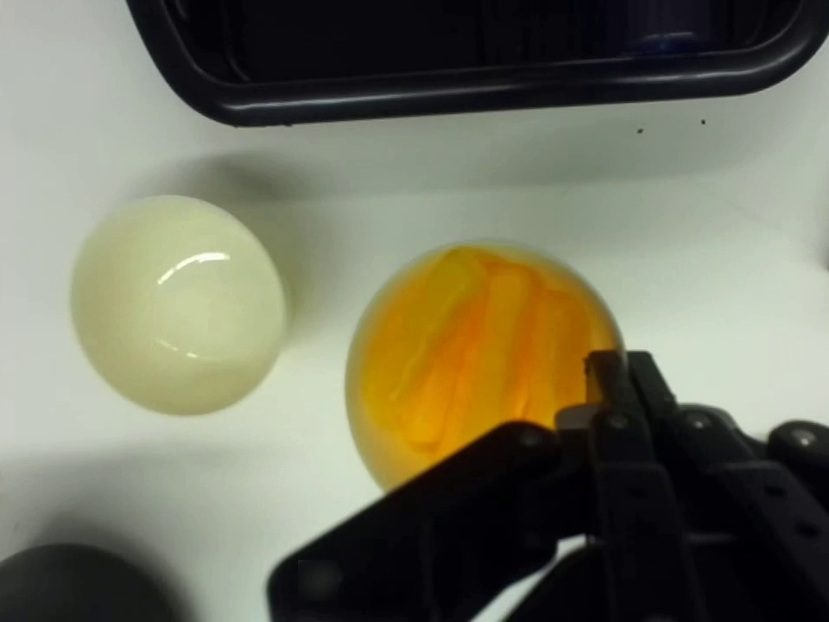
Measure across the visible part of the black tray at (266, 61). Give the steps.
True size ~ 22.4 cm
Edges: (155, 63), (804, 63)
Apparent size = 804 - 155 = 649 px
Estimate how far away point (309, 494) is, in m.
0.28
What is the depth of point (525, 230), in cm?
25.7
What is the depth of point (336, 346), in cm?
27.1
